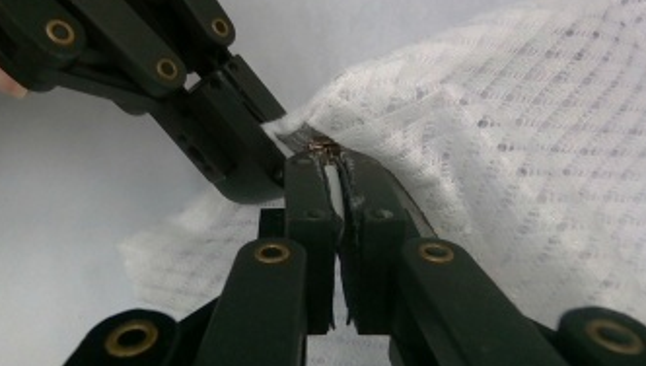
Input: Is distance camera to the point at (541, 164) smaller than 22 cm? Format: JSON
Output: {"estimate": true}
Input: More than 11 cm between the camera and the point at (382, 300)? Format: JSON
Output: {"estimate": false}
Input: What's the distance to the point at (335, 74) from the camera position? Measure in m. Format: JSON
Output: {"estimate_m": 0.157}
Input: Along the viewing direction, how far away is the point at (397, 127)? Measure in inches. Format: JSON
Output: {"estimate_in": 3.6}
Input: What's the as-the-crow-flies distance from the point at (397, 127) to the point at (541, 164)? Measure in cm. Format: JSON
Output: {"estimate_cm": 5.3}
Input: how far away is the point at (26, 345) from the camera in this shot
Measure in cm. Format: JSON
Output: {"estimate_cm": 14.2}
